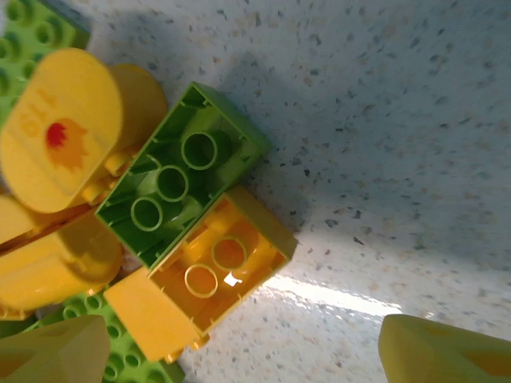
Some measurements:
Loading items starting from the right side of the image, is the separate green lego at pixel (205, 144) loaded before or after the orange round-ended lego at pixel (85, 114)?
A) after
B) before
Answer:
B)
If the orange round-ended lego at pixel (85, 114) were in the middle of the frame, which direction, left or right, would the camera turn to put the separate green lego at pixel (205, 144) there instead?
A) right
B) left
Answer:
A)
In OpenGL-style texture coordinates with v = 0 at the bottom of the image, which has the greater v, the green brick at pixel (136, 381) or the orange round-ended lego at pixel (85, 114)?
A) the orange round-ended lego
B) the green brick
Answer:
A)
